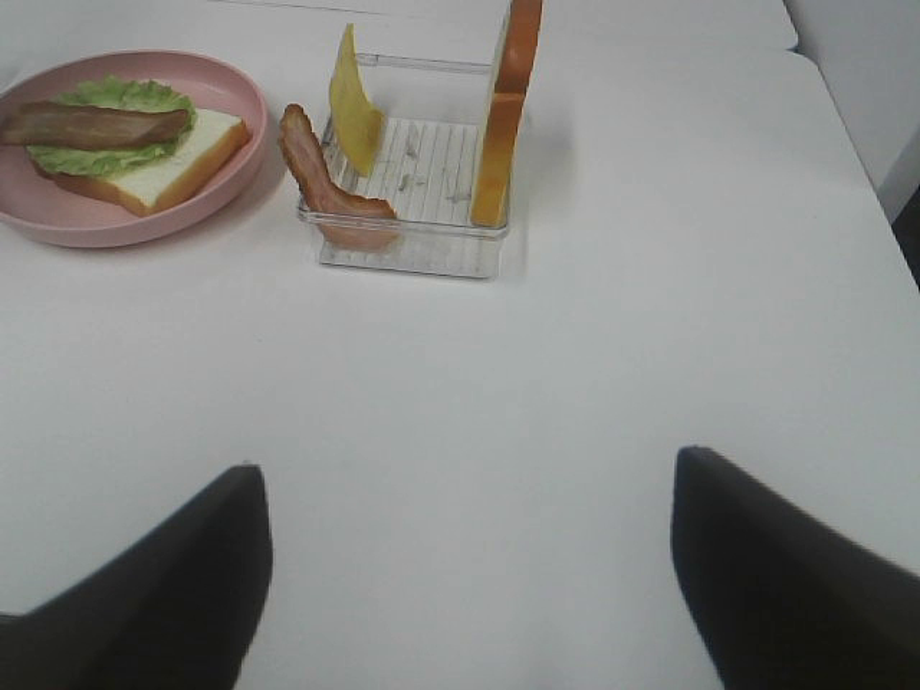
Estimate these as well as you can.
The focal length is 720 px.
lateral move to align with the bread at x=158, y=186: 19.2 centimeters to the left
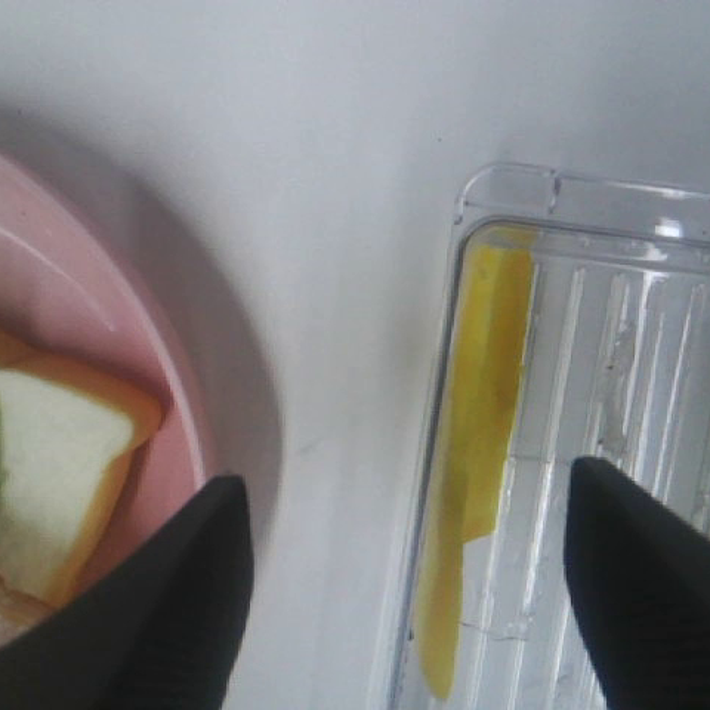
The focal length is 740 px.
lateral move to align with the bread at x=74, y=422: 7.7 centimeters to the left
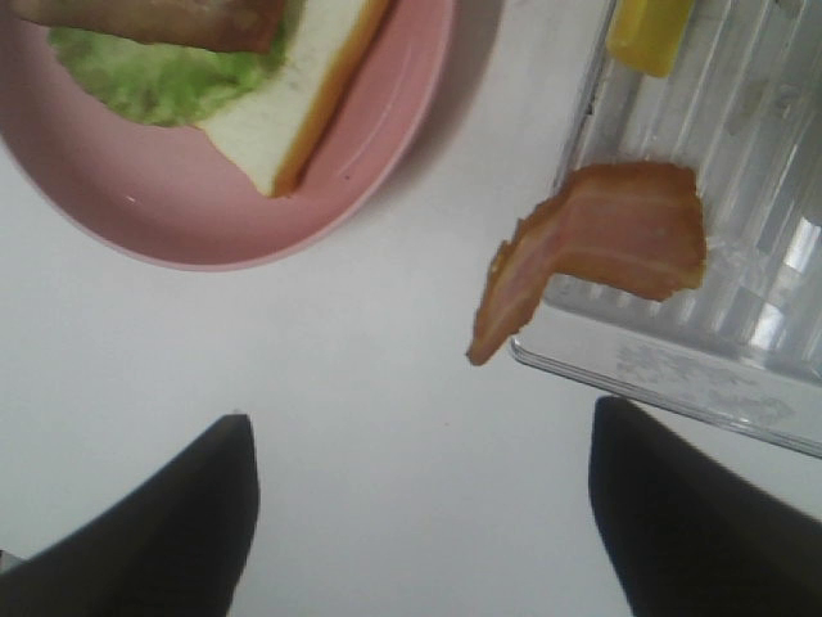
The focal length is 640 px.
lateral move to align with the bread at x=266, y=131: 5.1 centimeters to the left
